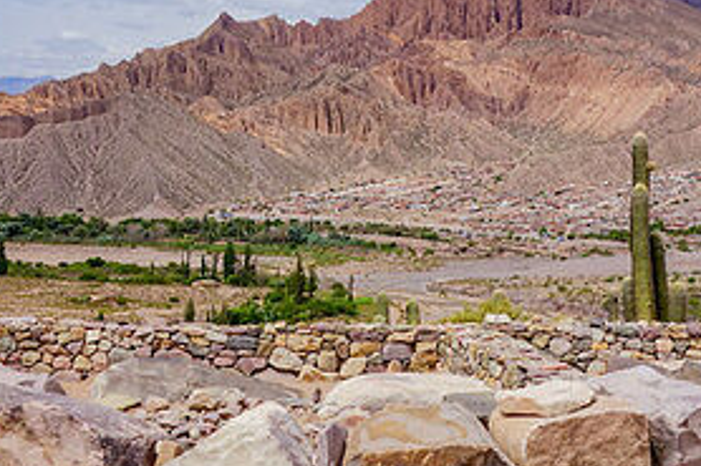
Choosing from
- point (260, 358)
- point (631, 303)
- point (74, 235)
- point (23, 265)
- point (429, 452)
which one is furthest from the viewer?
point (74, 235)

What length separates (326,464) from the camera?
373cm

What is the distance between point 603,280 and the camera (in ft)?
139

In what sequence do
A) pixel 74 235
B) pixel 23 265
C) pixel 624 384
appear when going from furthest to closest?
pixel 74 235
pixel 23 265
pixel 624 384

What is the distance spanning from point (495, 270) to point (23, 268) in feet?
69.0

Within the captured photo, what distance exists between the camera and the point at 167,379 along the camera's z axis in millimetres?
8083

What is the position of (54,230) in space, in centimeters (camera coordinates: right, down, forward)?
(-1960, -18, 7279)

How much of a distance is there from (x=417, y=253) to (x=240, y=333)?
46626 mm

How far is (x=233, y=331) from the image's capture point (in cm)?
1277

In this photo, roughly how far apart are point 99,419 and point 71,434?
12 centimetres

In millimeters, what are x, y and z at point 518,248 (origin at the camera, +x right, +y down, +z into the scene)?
(9814, 904, 60210)

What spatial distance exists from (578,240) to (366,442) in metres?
62.4

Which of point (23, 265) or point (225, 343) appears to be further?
point (23, 265)

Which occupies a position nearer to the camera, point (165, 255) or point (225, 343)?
point (225, 343)

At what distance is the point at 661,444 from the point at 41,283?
3910 cm

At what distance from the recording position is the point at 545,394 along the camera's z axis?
166 inches

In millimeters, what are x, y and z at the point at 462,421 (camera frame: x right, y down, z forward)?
(422, 704, 3877)

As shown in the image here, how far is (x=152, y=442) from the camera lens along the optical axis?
159 inches

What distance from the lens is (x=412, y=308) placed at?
1831 cm

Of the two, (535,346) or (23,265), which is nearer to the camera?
(535,346)

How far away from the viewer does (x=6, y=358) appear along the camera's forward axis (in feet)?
41.4

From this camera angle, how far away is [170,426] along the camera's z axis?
4499 mm

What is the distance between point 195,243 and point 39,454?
195 feet
